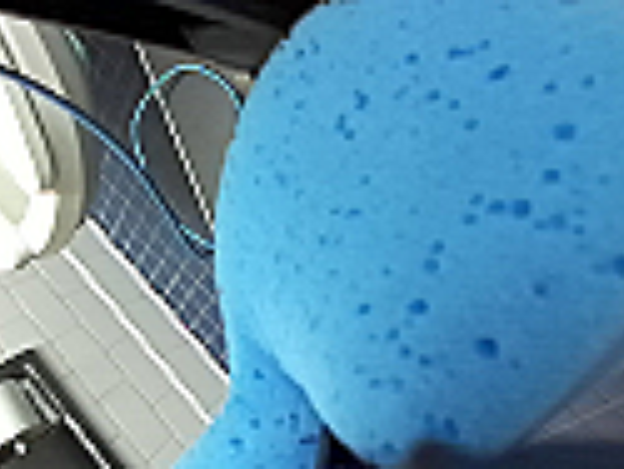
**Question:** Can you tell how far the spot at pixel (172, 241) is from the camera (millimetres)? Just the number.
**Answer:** 961

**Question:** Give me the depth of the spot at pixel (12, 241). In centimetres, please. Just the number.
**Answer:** 53.8

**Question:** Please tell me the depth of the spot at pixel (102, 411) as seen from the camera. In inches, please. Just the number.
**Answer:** 33.2

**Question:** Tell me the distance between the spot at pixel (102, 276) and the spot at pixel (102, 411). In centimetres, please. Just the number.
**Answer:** 31.6

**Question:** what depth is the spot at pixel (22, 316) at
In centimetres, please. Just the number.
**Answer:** 87.6

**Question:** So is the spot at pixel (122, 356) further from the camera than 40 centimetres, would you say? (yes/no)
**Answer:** yes

